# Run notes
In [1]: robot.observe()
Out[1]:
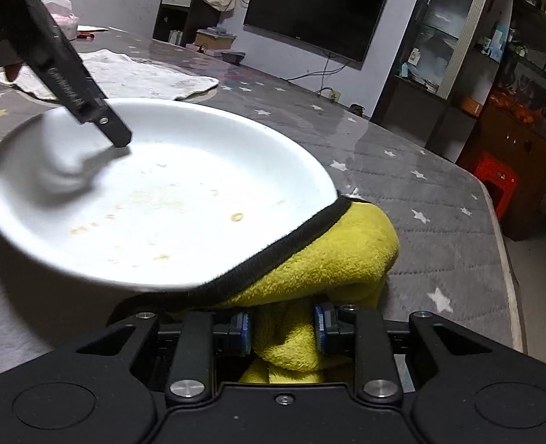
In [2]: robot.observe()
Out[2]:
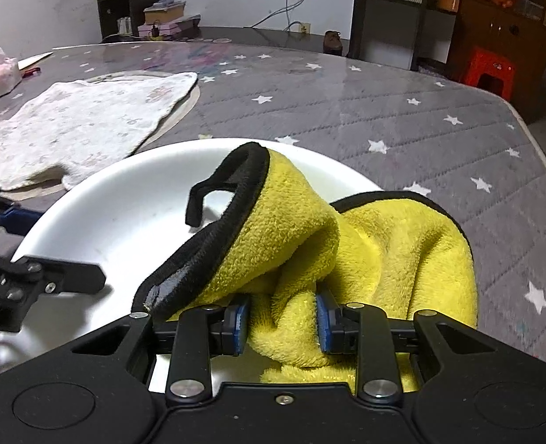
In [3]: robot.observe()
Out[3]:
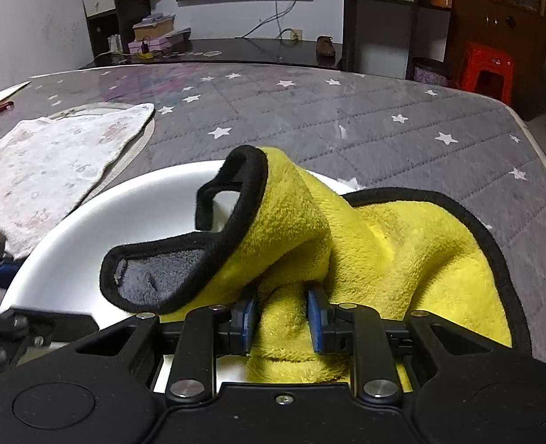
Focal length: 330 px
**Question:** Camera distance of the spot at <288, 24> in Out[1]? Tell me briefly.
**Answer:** It's roughly 221 cm from the lens.

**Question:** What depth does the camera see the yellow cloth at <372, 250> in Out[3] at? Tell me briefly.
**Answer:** Estimated at 13 cm.

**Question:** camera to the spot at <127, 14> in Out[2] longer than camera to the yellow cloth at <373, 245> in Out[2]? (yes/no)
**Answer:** Yes.

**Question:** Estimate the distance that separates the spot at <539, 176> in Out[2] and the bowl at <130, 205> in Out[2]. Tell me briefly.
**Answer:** Best guess: 41 cm.

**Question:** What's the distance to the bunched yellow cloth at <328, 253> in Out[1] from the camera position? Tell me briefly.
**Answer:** Looks like 12 cm.

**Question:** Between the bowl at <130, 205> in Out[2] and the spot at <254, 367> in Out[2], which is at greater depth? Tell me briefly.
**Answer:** The bowl at <130, 205> in Out[2] sits farther back.

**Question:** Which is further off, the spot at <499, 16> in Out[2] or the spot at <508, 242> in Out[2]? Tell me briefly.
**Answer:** The spot at <499, 16> in Out[2] is more distant.

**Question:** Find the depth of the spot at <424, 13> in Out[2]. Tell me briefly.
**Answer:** The depth is 145 cm.

